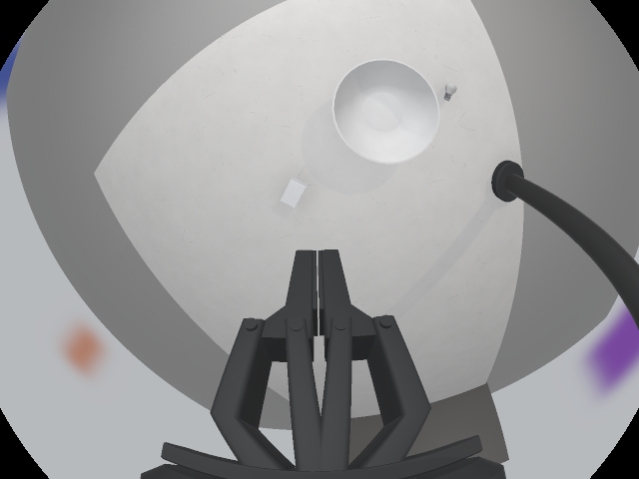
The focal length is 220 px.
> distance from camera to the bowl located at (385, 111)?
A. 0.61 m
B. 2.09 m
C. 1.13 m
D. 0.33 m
D
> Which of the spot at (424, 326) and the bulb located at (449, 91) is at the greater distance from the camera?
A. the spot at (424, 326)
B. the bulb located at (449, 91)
A
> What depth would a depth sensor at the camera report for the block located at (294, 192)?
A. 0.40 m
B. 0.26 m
A
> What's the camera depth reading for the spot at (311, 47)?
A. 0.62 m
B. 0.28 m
B
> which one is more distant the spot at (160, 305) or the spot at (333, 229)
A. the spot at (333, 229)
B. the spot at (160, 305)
B
